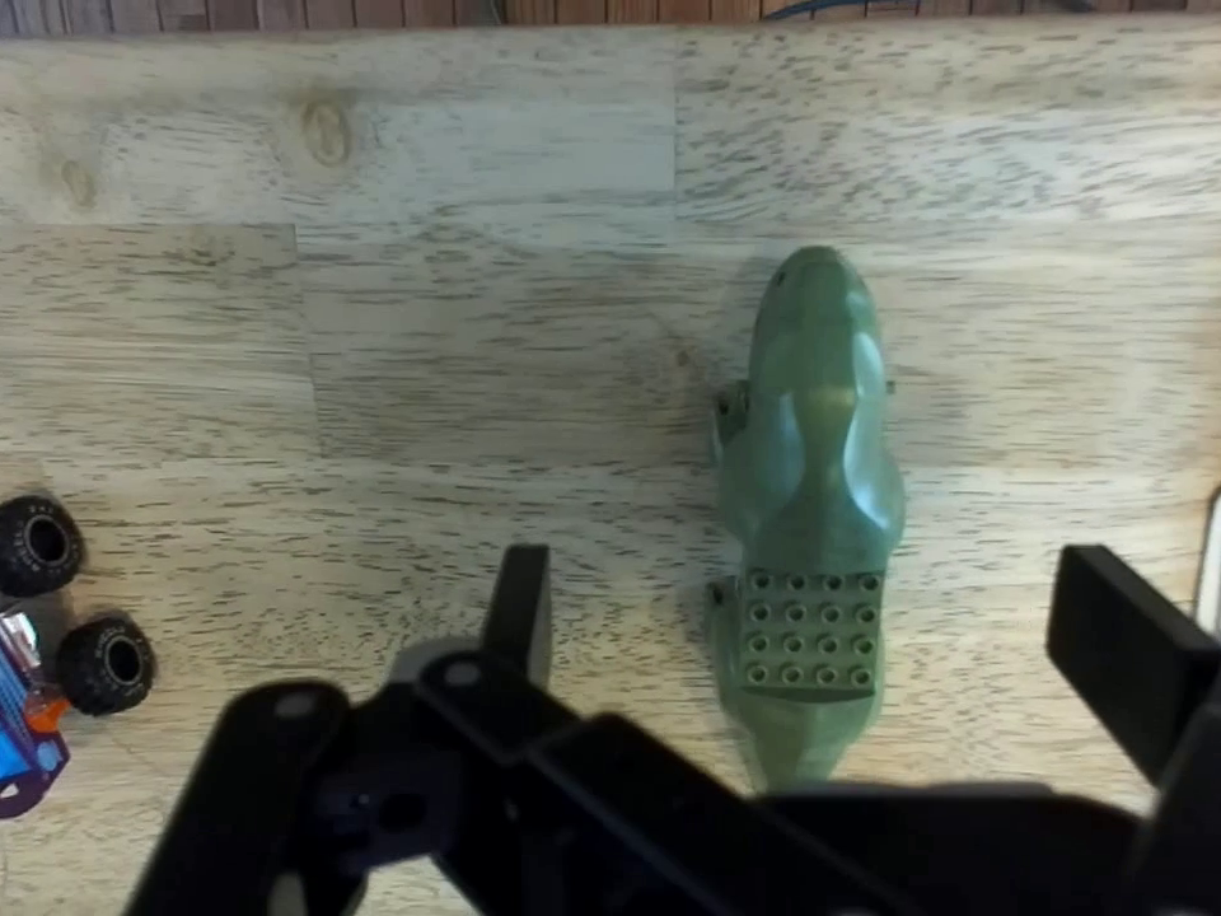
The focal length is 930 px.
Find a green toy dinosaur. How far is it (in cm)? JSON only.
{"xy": [812, 494], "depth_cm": 20.5}
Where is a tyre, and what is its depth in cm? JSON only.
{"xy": [27, 536], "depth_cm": 25.4}
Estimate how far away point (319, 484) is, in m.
0.264
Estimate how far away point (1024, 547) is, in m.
0.258
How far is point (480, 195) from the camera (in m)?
0.236
